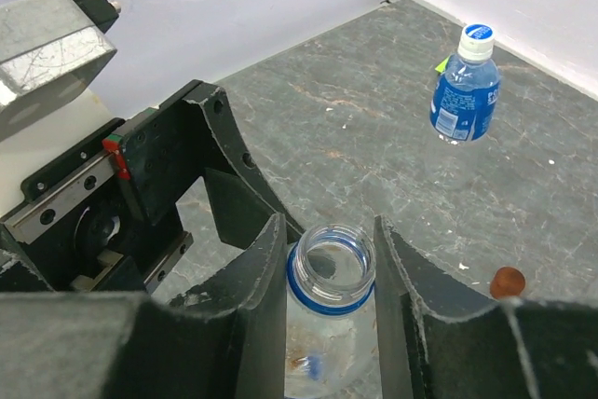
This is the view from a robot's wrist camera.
When packing a bag, which of the blue-and-white cap at (476, 43) or the bottle at (468, 83) is the bulkier item to fit in? The bottle.
Would the claim that the blue-and-white cap at (476, 43) is smaller than the bottle at (468, 83) be incorrect for the real objects? No.
To slip past the blue-and-white cap at (476, 43) without contact, should the gripper travel along the left or right part of the frame? Left.
